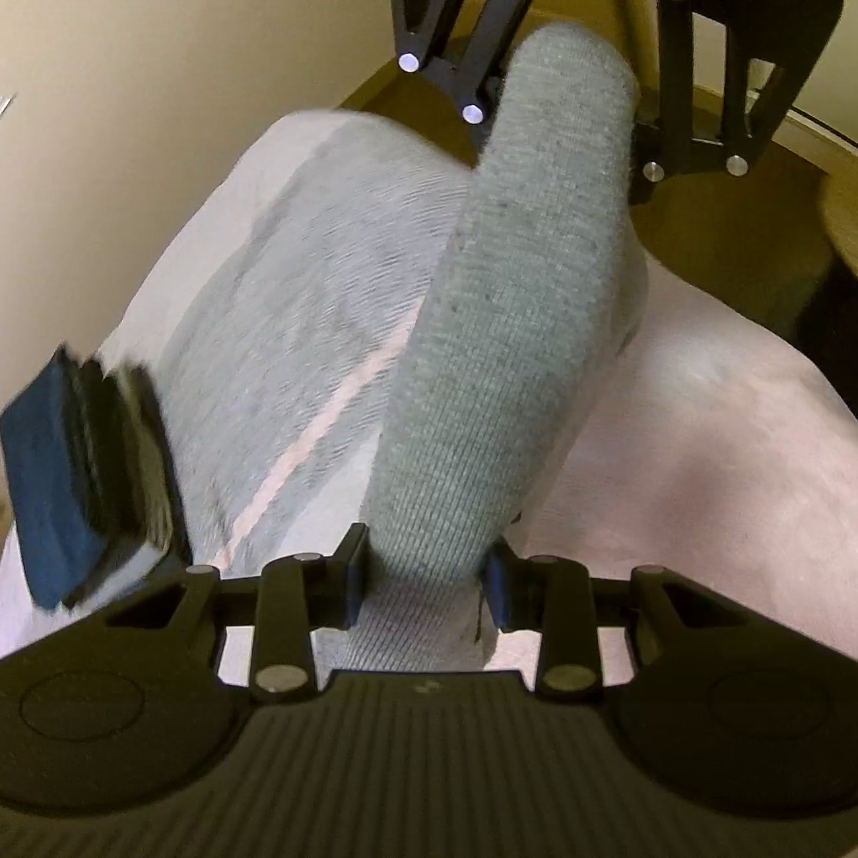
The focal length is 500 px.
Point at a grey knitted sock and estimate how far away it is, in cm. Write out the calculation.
Position in the image: (529, 296)
Opposite edges: (413, 332), (574, 392)
Size in pixels = √((574 - 413)² + (392 - 332)²) = 172 px
True size ≈ 4.4 cm
Depth = focal length · true size / size in pixels = 500 · 4.4 / 172 = 12.8 cm
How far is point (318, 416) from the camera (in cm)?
49.9
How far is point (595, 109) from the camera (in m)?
0.104
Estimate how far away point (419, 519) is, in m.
0.126
